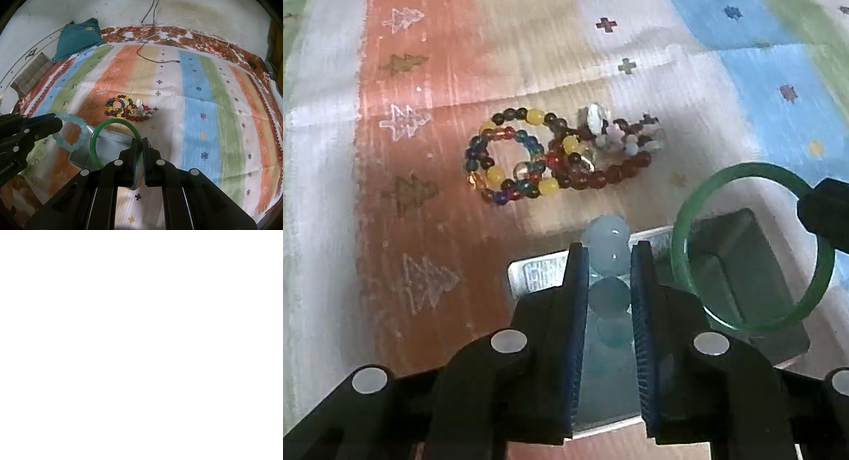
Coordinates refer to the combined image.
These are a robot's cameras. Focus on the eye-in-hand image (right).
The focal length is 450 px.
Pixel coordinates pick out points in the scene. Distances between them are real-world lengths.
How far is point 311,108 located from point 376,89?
0.060m

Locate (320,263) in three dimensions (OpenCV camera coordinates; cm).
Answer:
(-16.6, 2.9, 27.3)

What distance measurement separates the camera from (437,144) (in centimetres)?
32.1

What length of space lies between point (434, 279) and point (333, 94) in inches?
7.41

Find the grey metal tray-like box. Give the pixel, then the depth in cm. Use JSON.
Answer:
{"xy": [736, 274], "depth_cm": 26.7}

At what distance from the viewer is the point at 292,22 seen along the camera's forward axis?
1.210 ft

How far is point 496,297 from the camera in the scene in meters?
0.275

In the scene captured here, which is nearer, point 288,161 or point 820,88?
point 288,161

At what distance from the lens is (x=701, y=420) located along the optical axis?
71 millimetres

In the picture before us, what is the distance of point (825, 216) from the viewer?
0.508 feet

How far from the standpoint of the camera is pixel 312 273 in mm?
270

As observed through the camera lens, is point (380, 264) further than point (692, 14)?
No

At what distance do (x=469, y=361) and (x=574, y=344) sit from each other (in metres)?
0.021

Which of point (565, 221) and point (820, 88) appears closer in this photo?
point (565, 221)

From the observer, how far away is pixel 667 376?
0.079 meters

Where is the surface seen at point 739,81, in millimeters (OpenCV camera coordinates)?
(153, -128, 360)

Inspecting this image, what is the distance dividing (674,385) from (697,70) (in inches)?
13.62

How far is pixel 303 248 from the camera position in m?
0.277
